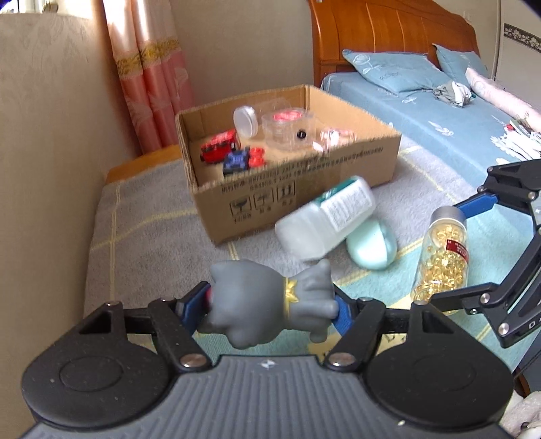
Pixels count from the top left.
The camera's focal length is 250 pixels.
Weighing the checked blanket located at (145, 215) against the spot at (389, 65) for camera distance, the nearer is the checked blanket located at (145, 215).
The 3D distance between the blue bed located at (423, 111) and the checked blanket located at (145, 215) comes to 100.2cm.
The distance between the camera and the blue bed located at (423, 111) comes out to 77.4cm.
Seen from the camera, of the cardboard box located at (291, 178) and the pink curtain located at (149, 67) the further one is the pink curtain.
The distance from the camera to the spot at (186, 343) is 6.7cm.
